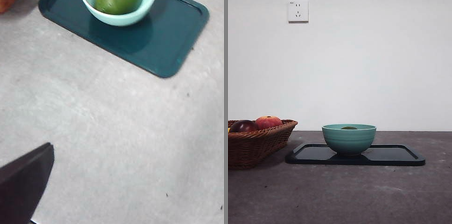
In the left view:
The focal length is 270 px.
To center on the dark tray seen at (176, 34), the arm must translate right.
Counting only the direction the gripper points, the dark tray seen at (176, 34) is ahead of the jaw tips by 35.5 centimetres.
